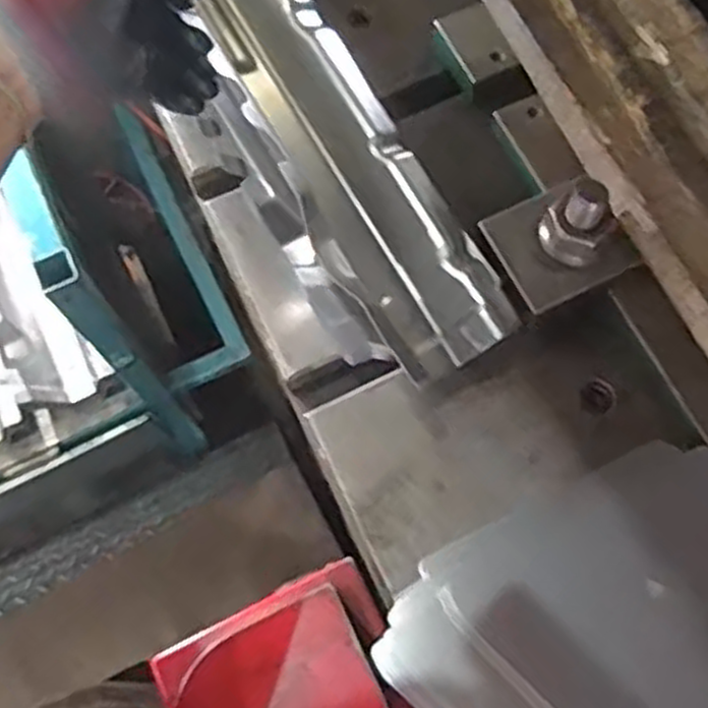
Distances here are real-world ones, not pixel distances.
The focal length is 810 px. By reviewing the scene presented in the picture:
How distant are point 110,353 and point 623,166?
66.4 cm

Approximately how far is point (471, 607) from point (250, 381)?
1.36m

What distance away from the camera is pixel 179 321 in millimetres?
2114

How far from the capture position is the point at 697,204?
1.692 ft

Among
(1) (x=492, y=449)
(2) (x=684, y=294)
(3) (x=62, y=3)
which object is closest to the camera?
(3) (x=62, y=3)

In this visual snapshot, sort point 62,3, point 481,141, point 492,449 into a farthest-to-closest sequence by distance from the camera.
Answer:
point 481,141
point 492,449
point 62,3

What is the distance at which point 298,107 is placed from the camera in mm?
547

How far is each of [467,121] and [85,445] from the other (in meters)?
0.79

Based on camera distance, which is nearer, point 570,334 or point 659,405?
point 659,405

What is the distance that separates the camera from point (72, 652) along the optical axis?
3.869ft

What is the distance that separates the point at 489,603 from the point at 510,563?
2.8cm

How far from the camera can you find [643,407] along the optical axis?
0.56 metres

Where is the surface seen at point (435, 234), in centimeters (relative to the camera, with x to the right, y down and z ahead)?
(5.5, -8.0, 53.2)

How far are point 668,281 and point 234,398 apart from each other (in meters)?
1.40

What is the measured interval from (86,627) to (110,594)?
0.06 meters

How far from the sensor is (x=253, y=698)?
48.3 centimetres

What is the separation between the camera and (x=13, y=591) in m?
1.45

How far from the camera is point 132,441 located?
1.46 metres

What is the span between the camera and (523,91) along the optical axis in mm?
647

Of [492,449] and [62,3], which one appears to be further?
[492,449]

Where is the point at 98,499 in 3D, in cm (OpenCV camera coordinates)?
(-46.4, 26.2, 150.2)

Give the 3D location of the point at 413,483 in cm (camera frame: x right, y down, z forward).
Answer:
(4.3, 9.1, 58.2)
